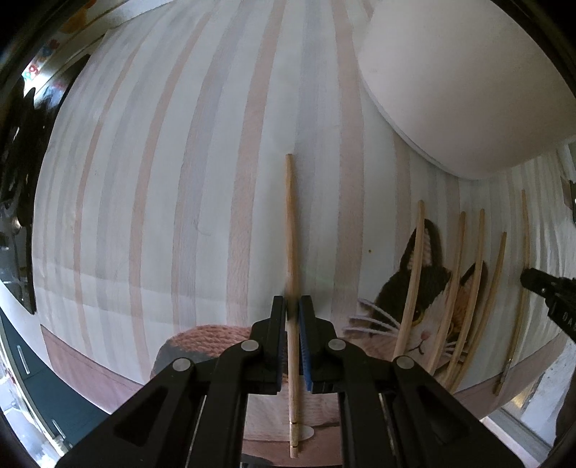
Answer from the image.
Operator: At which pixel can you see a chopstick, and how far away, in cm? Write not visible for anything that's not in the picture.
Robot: (292,252), 13.9 cm
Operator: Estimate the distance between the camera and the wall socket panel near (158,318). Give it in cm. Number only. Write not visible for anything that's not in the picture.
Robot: not visible
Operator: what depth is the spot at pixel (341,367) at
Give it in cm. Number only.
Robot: 6.7
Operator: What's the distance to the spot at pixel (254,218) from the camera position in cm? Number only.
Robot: 14.2
